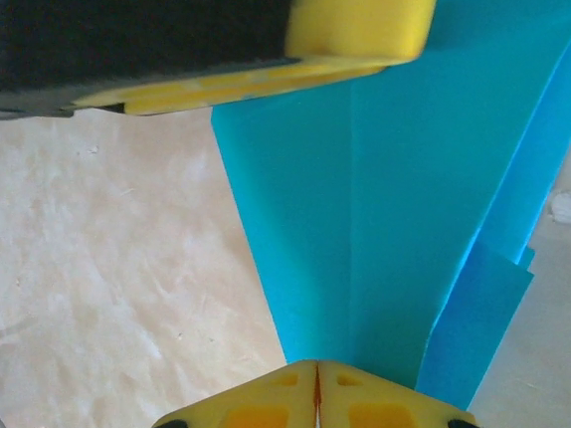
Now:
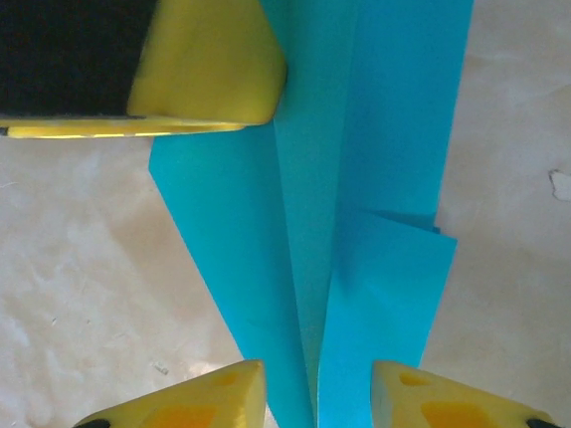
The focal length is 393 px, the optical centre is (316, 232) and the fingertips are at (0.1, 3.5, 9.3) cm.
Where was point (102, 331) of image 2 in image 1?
[227, 352]
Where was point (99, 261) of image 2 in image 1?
[217, 275]
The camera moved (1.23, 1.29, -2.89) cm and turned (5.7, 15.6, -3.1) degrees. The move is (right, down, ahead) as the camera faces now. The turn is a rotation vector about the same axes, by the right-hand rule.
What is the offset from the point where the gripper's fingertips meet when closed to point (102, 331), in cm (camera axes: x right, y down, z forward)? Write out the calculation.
In image 1: (227, 352)
Lens distortion: small
Without the rotation = (227, 352) rotated by (-5.7, -15.6, 3.1) degrees = (89, 404)
Parallax in y = 404 - 331 = 73 px
Pixels from centre = 404 - 232 = 172 px
Depth = (focal length × move down - pixels from centre × move ahead) / parallax = (393 × 1.29 - 172 × (-2.89)) / 73 = (506.97 - (-497.08)) / 73 = 1004.05 / 73 = 13.8 cm
Right of the camera = (x - centre x) × depth / focal length = (102 - 316) × 13.8 / 393 = -7.5 cm
Down from the camera = (y - centre y) × depth / focal length = (331 - 232) × 13.8 / 393 = 3.5 cm
Offset = (right, down, depth) - fingertips = (-7.5, 3.5, 13.8) - (0.1, 3.5, 9.3) = (-7.6, 0.0, 4.5) cm
Between the fingers? no
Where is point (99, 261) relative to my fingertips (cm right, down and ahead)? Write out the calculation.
In image 1: (217, 275)
Lens distortion: small
Without the rotation = (217, 275) rotated by (-5.7, -15.6, 3.1) degrees = (85, 314)
Parallax in y = 314 - 261 = 53 px
Pixels from centre = 314 - 232 = 82 px
Depth = (focal length × move down - pixels from centre × move ahead) / parallax = (393 × 1.29 - 82 × (-2.89)) / 53 = (506.97 - (-236.98)) / 53 = 743.95 / 53 = 14.0 cm
Right of the camera = (x - centre x) × depth / focal length = (99 - 316) × 14.0 / 393 = -7.7 cm
Down from the camera = (y - centre y) × depth / focal length = (261 - 232) × 14.0 / 393 = 1.0 cm
Offset = (right, down, depth) - fingertips = (-7.7, 1.0, 14.0) - (0.1, 3.5, 9.3) = (-7.8, -2.5, 4.7) cm
Between the fingers? no
